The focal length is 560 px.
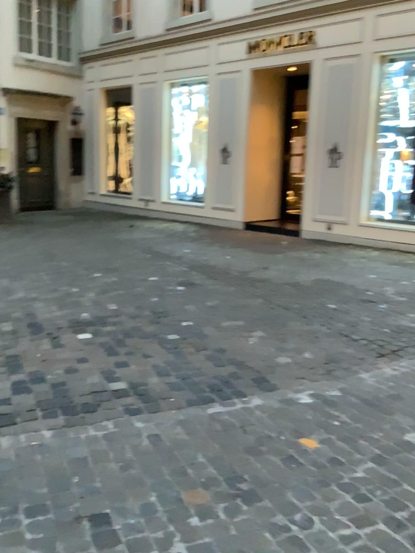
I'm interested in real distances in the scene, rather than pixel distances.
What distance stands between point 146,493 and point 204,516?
271 millimetres

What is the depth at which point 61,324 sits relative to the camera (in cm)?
433

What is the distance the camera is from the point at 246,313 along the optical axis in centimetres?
472

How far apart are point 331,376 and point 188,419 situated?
1052mm

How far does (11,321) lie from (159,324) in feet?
3.71

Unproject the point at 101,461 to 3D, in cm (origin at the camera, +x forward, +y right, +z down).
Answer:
(247, -46, 80)

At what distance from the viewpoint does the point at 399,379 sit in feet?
11.4

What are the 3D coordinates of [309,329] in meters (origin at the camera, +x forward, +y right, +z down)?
(4.39, 0.79, 0.41)

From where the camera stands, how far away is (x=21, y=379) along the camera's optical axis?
3.32m

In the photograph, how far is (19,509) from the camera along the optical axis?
212 centimetres

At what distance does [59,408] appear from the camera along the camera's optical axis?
9.75ft

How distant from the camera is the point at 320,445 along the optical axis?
2.64m

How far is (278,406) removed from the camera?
3.07 metres

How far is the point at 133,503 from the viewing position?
217 centimetres

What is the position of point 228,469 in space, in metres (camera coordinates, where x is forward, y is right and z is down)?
(2.42, 0.09, 0.82)
